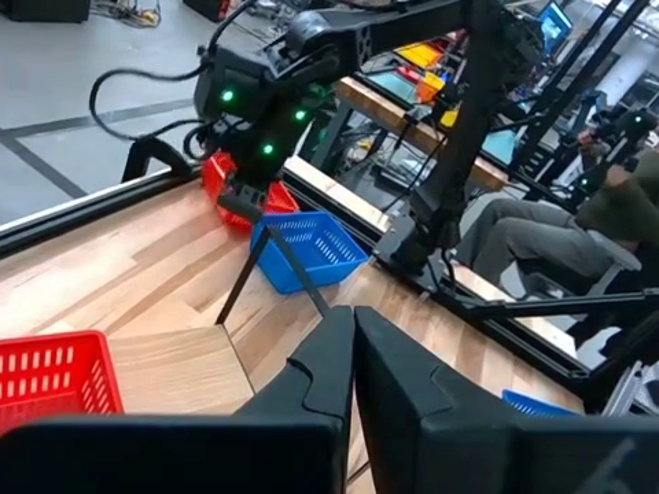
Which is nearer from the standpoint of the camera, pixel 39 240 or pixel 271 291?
pixel 39 240

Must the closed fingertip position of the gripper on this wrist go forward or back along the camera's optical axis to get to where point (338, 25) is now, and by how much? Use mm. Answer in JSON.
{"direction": "forward", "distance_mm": 309}

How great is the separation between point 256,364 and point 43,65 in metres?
2.94

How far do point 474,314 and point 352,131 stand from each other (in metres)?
1.69

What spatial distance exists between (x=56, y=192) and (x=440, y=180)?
1782 millimetres

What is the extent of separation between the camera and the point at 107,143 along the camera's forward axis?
231.0cm

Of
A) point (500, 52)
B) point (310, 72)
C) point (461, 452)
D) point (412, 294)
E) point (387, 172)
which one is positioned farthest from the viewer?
point (387, 172)

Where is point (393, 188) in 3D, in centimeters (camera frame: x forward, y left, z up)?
(281.0, -39.8, 36.6)

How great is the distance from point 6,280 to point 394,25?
0.47 metres

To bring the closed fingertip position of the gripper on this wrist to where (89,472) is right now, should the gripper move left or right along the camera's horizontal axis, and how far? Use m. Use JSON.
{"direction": "left", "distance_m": 0.026}

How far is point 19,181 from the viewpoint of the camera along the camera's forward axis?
1.81 metres

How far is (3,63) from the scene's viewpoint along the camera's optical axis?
2438 mm

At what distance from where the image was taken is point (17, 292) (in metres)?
0.43

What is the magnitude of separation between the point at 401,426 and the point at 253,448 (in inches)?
1.55

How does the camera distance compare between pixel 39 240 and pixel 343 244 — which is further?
pixel 343 244

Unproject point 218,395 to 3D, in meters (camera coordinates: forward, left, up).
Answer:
(0.404, 0.102, -0.137)

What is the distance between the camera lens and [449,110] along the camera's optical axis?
1778mm

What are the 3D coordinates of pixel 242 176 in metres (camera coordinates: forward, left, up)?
(0.439, 0.087, 0.070)

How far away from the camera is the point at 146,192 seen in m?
0.63

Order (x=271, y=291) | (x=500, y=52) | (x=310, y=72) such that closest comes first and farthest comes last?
(x=310, y=72)
(x=500, y=52)
(x=271, y=291)

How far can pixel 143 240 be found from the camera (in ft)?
1.87

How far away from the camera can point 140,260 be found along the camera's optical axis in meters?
0.54

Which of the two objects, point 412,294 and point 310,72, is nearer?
point 310,72

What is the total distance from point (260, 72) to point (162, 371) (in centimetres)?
30.0

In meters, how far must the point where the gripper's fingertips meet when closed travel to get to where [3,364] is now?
0.29

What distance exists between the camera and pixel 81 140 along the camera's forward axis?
2.22 metres

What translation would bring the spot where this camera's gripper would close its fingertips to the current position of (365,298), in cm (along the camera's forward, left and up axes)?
(58.4, -4.9, -6.0)
